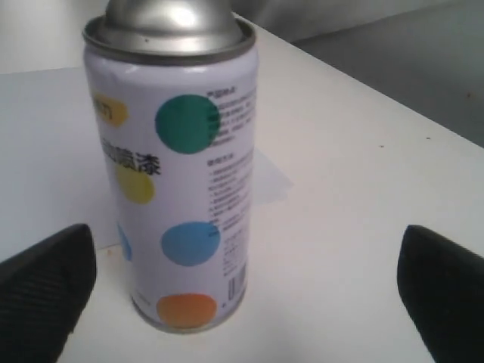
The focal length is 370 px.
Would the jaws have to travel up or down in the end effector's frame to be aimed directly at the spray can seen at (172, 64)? Up
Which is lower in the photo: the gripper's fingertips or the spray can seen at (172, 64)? The gripper's fingertips
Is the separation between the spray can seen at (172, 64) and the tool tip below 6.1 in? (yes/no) Yes
